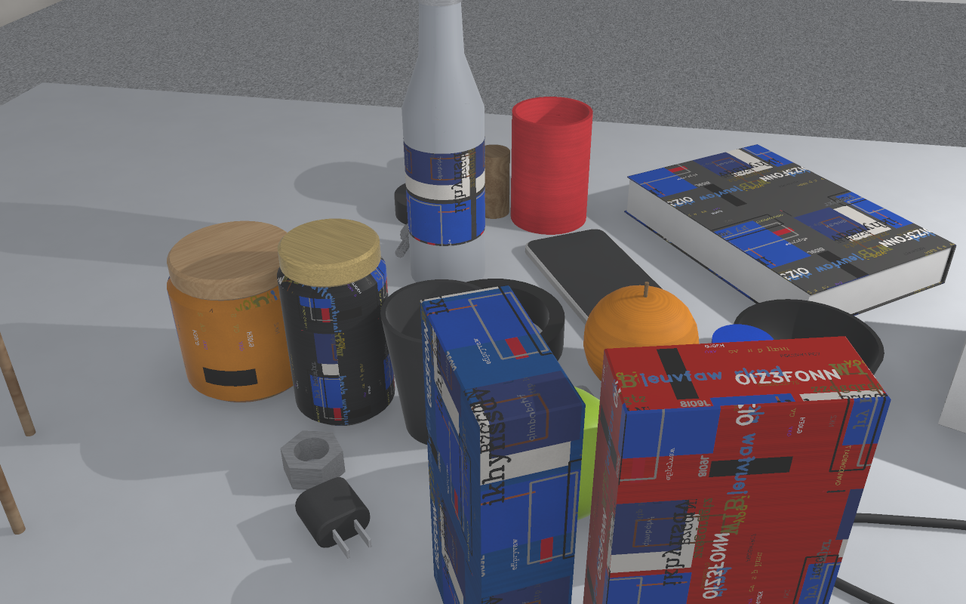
### Given 110 cm, is the cylinder seen at (x=496, y=180) nearer the camera than that? Return a boolean.
True

### Given 100 cm, is the jar seen at (x=336, y=320) nearer the camera than that? Return a boolean.
True

### Given 40 cm, is the mug seen at (x=550, y=164) nearer the camera than that? Return a boolean.
False

